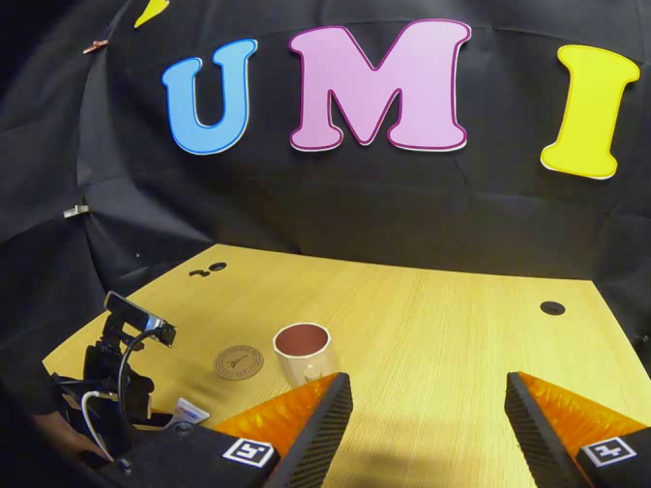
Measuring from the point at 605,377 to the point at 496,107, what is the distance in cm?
56.0

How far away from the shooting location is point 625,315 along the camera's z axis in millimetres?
509

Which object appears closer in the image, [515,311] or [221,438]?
[221,438]

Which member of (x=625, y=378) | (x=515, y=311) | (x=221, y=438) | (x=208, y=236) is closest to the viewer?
(x=221, y=438)

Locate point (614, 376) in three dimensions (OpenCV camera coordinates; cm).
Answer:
(39.6, 23.2, 26.7)

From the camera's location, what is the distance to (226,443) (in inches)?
3.11

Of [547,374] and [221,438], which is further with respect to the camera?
[547,374]

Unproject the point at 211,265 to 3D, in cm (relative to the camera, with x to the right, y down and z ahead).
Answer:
(-34.5, 6.8, 88.6)

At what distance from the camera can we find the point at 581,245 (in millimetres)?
500

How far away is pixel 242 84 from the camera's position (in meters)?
0.64

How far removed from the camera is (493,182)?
20.88 inches

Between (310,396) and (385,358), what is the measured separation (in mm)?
353

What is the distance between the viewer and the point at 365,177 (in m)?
0.64

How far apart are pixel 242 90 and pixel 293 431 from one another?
2.471 feet

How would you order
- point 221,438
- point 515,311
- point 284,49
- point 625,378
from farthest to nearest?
point 284,49
point 515,311
point 625,378
point 221,438

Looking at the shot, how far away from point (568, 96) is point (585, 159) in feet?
0.49

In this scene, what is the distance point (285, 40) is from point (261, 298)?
2.101 feet

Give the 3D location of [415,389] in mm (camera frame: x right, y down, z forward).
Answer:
(107, 225, 368)

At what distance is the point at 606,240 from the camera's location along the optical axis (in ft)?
1.52

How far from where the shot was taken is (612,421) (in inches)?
2.25

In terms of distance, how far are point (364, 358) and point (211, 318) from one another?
35.0cm

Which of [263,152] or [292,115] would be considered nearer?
[292,115]

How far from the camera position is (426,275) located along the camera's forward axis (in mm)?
677
